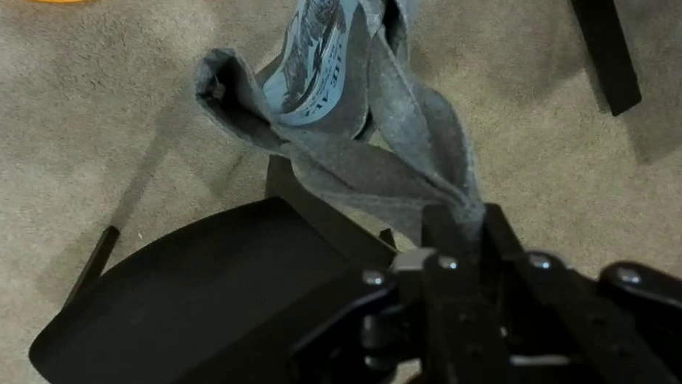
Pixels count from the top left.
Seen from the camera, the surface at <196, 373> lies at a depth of 0.093 m.
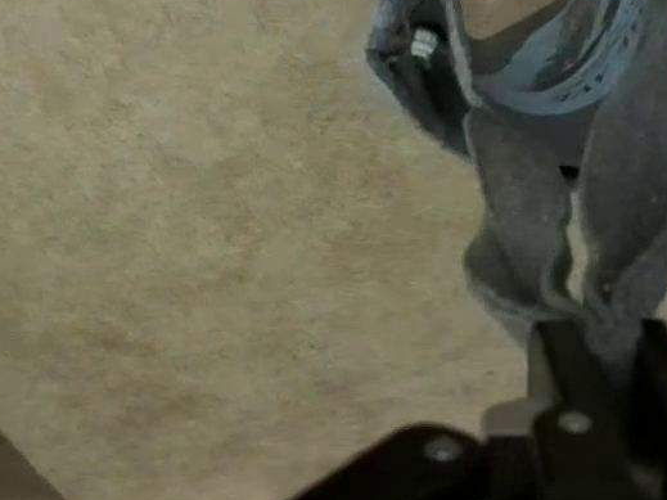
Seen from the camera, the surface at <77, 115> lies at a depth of 1.437 m.
